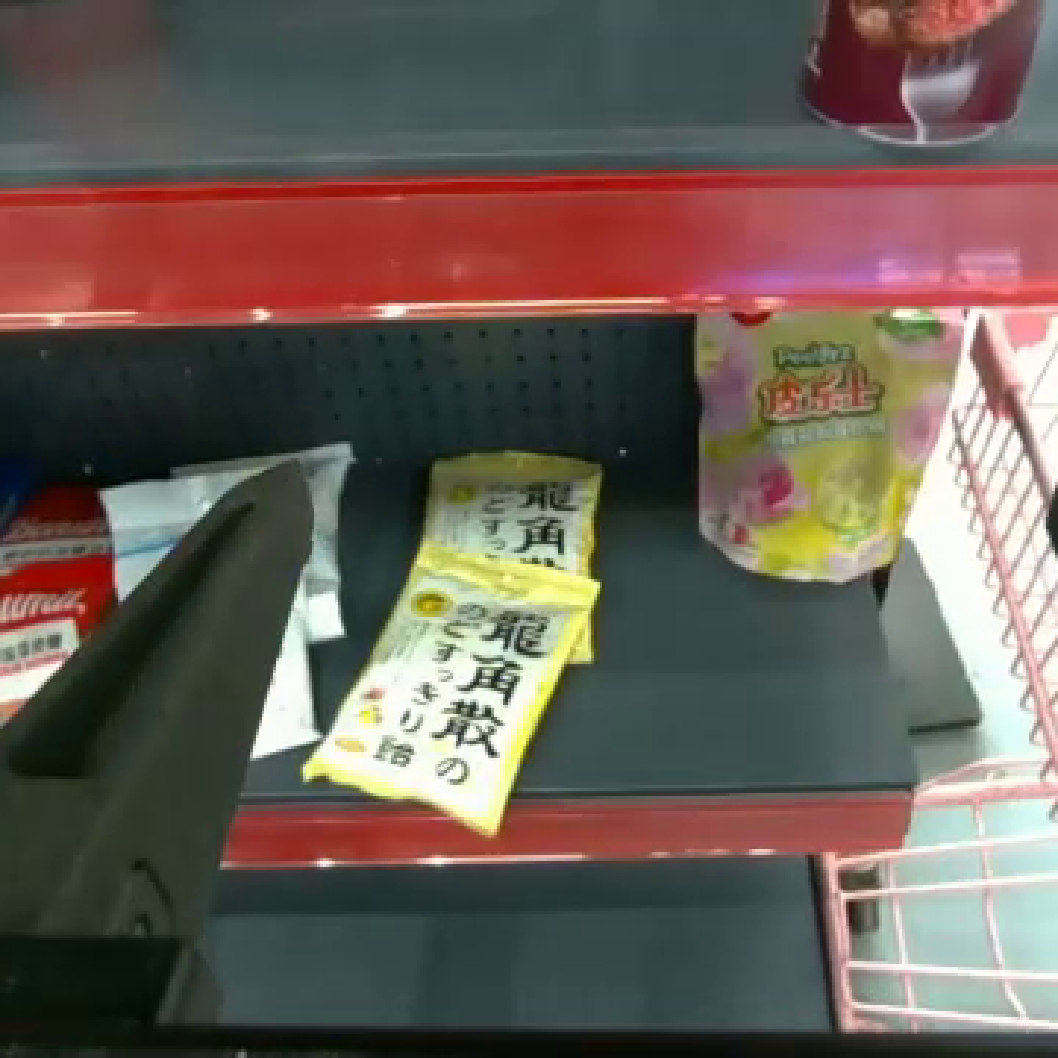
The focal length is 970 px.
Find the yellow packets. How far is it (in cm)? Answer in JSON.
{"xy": [474, 662], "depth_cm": 64.1}
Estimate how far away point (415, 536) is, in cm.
74.4
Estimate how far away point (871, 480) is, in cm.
66.5
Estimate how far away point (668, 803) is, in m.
0.61
